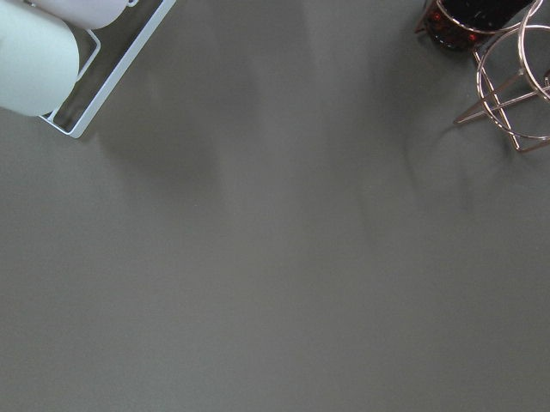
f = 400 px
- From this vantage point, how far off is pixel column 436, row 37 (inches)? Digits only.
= 13.6
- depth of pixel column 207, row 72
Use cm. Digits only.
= 36.9
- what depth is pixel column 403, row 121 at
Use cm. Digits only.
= 35.6
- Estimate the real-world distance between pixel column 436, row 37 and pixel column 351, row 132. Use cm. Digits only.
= 10.8
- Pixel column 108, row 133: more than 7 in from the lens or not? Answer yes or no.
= yes
